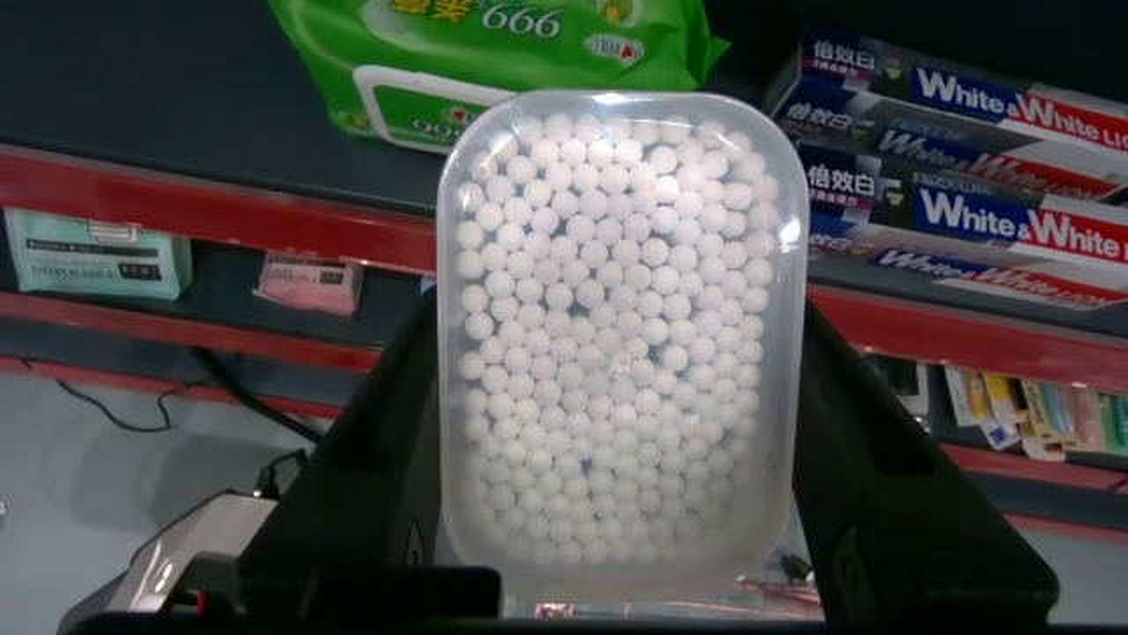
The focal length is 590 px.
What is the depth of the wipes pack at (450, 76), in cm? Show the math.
True size ≈ 19.0 cm
Opposite edges: (314, 76), (704, 76)
Apparent size = 704 - 314 = 390 px
Depth = focal length · true size / apparent size = 590 · 19.0 / 390 = 28.7 cm
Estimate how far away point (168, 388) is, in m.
1.194
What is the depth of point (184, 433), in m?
1.272
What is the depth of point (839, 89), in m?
0.336
